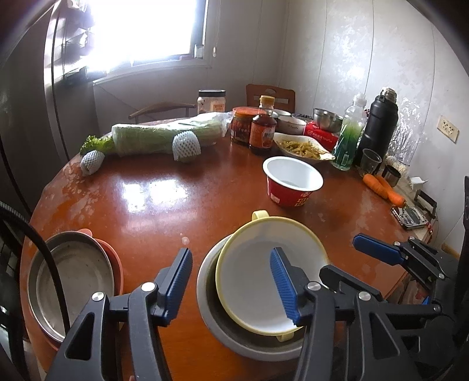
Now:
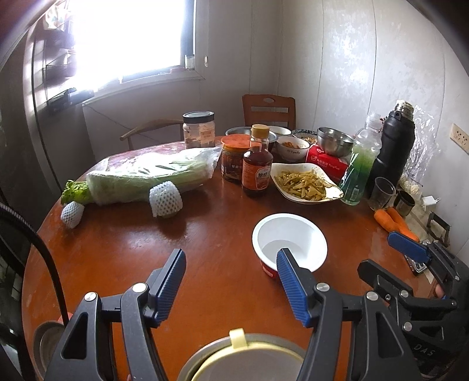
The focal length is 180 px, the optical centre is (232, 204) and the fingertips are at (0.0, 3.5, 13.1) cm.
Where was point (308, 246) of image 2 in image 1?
[307, 181]
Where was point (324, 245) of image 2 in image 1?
[320, 180]
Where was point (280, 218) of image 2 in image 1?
[284, 160]
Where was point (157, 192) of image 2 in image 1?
[181, 138]
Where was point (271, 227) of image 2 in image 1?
[277, 165]
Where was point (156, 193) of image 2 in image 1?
[179, 139]
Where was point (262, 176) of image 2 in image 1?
[267, 135]
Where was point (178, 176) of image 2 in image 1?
[198, 130]
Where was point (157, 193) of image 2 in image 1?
[181, 139]
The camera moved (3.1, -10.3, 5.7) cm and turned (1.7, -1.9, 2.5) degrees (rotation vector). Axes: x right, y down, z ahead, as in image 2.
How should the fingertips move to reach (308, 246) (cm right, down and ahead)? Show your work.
In image 1: (307, 181)
Lens distortion: too large to triangulate
Depth by eye ≈ 26.2 cm
Right of the camera ≈ 12.0 cm
Down from the camera ≈ 6.5 cm
From the fingertips = (right, down, depth) - fingertips = (12.0, 6.5, 26.2) - (0.0, 3.5, 13.1) = (12.0, 3.0, 13.1) cm
Between the fingers? no
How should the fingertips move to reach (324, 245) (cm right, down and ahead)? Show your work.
In image 1: (320, 180)
Lens distortion: too large to triangulate
Depth by eye ≈ 22.8 cm
Right of the camera ≈ 13.0 cm
Down from the camera ≈ 5.8 cm
From the fingertips = (right, down, depth) - fingertips = (13.0, 5.8, 22.8) - (0.0, 3.5, 13.1) = (13.0, 2.3, 9.7) cm
Between the fingers? no
